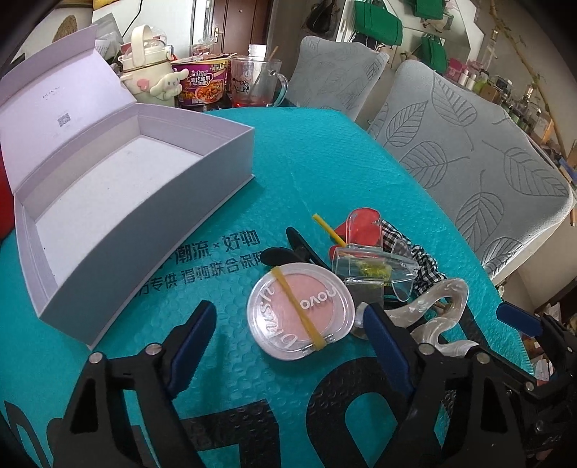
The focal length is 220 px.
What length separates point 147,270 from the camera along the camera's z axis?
13.5cm

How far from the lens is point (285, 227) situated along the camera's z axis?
187 millimetres

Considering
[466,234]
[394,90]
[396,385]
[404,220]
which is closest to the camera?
[396,385]

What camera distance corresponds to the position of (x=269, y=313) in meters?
0.105

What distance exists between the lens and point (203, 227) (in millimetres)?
175

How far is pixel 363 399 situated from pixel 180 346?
116 millimetres

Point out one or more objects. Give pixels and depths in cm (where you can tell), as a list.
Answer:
- glass mug [256,85]
- noodle cup [204,81]: 32.5 cm
- cream bottle [148,65]
- black clip [299,248]: 15.2 cm
- round pink blush compact [282,319]: 10.3 cm
- open lilac box [173,216]: 14.0 cm

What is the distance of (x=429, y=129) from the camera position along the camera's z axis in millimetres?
323

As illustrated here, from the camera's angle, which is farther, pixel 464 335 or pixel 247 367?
pixel 464 335

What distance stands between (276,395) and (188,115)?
0.886 feet

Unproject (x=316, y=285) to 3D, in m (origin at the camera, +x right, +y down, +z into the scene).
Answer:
(0.015, 0.022, 0.116)

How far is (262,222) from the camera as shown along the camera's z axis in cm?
18.7

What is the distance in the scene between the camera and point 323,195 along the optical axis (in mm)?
218

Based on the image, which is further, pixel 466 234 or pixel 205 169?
pixel 466 234

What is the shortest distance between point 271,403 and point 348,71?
2.536ft

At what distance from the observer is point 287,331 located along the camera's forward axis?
0.328 ft

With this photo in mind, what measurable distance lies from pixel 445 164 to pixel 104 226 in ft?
1.665

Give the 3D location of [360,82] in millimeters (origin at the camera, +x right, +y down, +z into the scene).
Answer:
(208, -462, 485)
